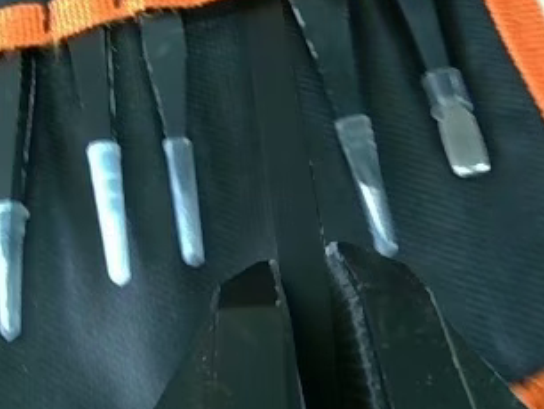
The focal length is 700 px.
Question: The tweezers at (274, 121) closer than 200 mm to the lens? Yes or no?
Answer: yes

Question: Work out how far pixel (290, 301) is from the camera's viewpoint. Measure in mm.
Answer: 98 mm

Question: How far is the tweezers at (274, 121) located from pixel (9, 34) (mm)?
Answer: 56 mm

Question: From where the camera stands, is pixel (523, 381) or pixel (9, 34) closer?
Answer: pixel (523, 381)

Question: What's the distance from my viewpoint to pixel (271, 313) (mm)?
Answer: 77 mm

